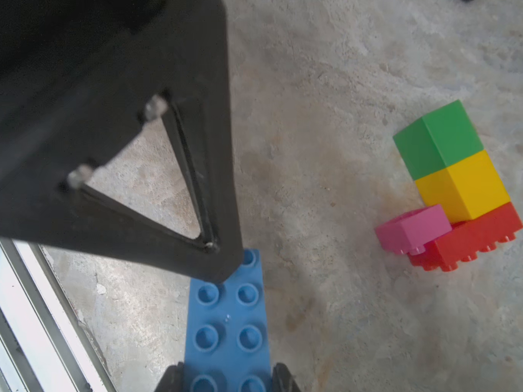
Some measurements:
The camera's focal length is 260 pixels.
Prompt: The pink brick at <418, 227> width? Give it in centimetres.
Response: My estimate is 2.8 centimetres.

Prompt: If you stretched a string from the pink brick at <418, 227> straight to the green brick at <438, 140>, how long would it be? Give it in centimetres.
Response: 6.1 centimetres or so.

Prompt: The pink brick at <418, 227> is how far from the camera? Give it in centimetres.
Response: I'd say 18.0 centimetres.

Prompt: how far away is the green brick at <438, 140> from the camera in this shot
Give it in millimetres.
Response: I'd say 186 millimetres.

